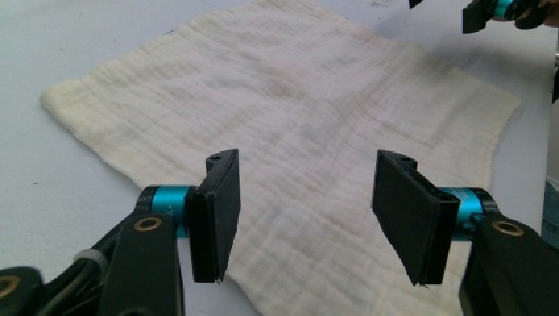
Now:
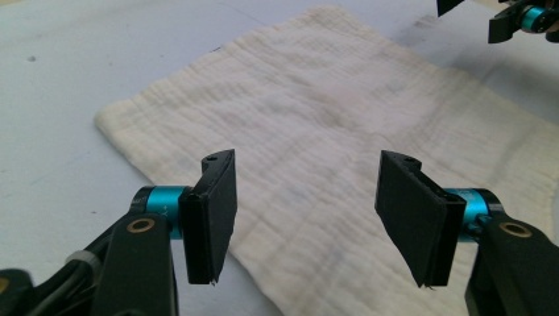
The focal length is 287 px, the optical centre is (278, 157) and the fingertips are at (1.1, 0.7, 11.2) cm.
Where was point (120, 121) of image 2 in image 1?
[66, 99]
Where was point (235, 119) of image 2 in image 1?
[183, 93]
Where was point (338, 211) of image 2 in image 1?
[278, 170]
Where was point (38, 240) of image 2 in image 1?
out of view
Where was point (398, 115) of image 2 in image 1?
[346, 83]
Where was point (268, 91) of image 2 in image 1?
[218, 68]
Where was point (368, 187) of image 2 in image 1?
[310, 148]
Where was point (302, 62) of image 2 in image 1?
[254, 40]
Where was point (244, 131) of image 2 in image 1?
[192, 103]
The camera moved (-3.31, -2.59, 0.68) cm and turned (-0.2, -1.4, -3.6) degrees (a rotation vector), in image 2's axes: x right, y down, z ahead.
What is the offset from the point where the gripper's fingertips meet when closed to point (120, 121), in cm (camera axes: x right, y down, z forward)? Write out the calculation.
In image 1: (66, 99)
Lens distortion: small
Corrected for the turn = (66, 99) rotated by (0.2, 1.4, 3.6) degrees = (80, 86)
Shift in x = 80 - 120 = -40 px
Pixels from centre = 80 - 278 = -198 px
Depth = (focal length · move right - pixels from centre · move ahead) / shift = (287 · (-3.31) - (-198) · 0.68) / (-40) = (-949.97 - (-134.64)) / (-40) = -815.33 / (-40) = 20.4 cm
Right of the camera ≈ -11.4 cm
Down from the camera ≈ -2.5 cm
Offset = (right, down, depth) - fingertips = (-11.4, -2.5, 20.4) - (1.1, 0.7, 11.2) = (-12.5, -3.2, 9.2) cm
Is that point where the fingertips would close? no
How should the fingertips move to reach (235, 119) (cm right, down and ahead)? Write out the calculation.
In image 1: (183, 93)
Lens distortion: small
Corrected for the turn = (183, 93) rotated by (0.2, 1.4, 3.6) degrees = (195, 87)
Shift in x = 195 - 235 = -40 px
Pixels from centre = 195 - 278 = -83 px
Depth = (focal length · move right - pixels from centre · move ahead) / shift = (287 · (-3.31) - (-83) · 0.68) / (-40) = (-949.97 - (-56.44)) / (-40) = -893.53 / (-40) = 22.3 cm
Right of the camera = (x - centre x) · depth / focal length = (235 - 278) · 22.3 / 287 = -3.3 cm
Down from the camera = (y - centre y) · depth / focal length = (119 - 157) · 22.3 / 287 = -3.0 cm
Offset = (right, down, depth) - fingertips = (-3.3, -3.0, 22.3) - (1.1, 0.7, 11.2) = (-4.4, -3.7, 11.1) cm
Is that point where the fingertips would close? no
